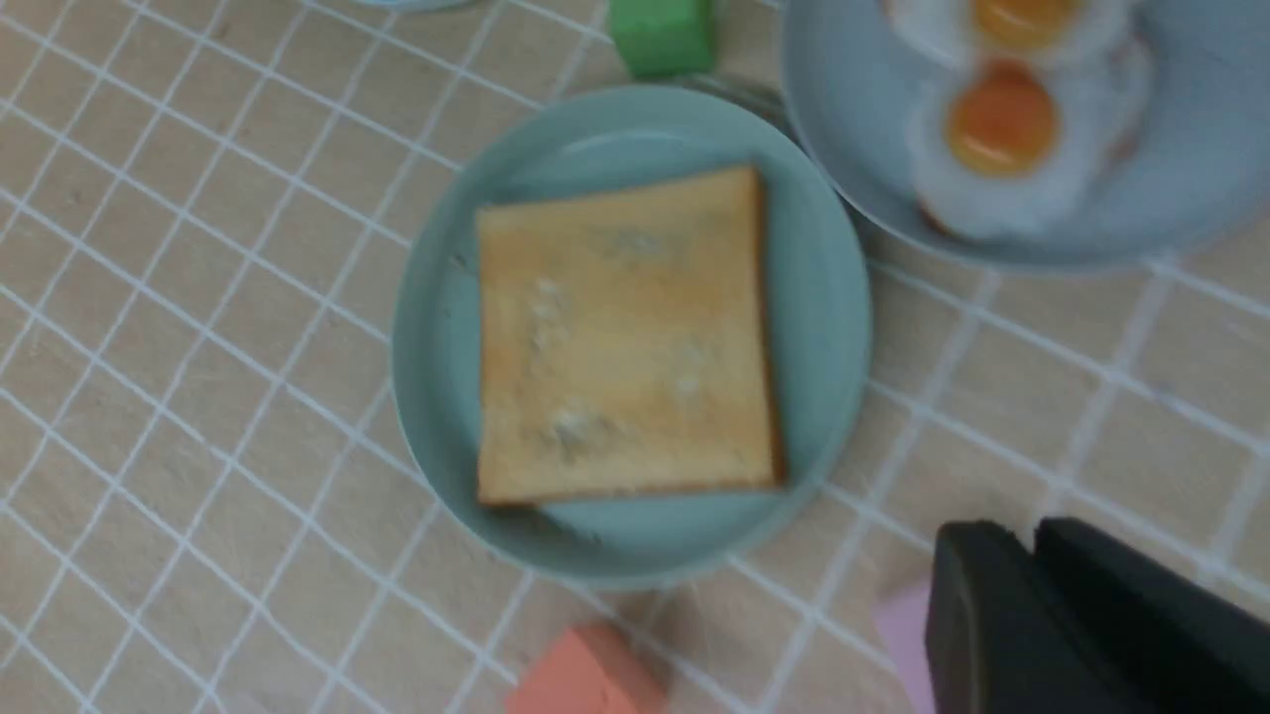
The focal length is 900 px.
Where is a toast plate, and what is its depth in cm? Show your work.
Pixel: (632, 135)
Endpoints: (570, 579), (692, 91)
Size in the image = sqrt((692 - 570)^2 + (579 - 91)^2) = 503 px
Physical size: about 18.8 cm
Distance = focal length * physical size / size in the image = 900 * 18.8 / 503 = 33.6 cm
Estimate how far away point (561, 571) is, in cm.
31.9
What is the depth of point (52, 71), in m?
0.479
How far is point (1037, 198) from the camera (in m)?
0.310
